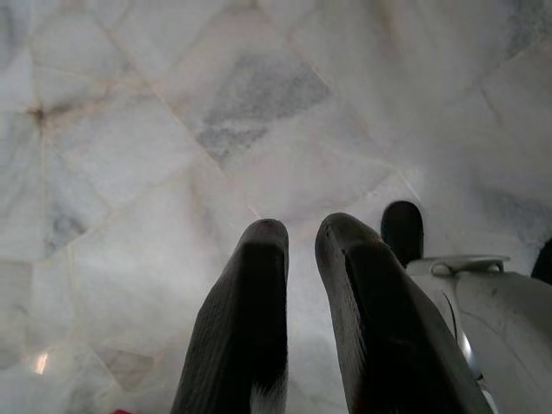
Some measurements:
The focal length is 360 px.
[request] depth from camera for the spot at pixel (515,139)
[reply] Estimated at 61.8 cm.
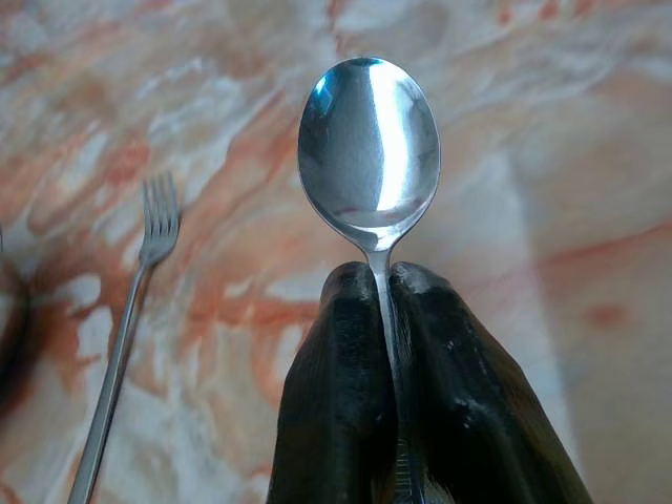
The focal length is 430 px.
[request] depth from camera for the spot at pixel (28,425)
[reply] Estimated at 19.6 cm.
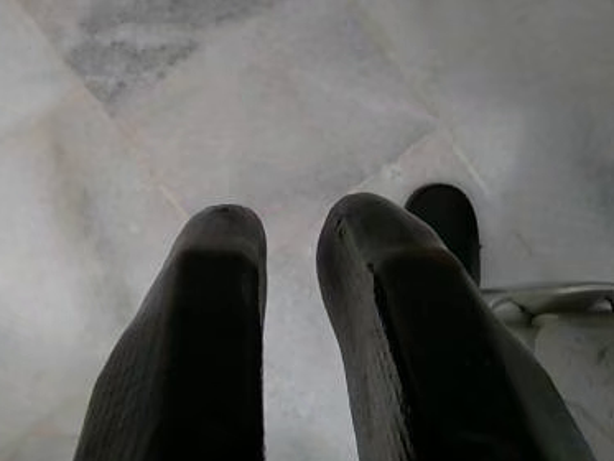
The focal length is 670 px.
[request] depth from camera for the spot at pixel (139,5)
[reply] Estimated at 67.2 cm.
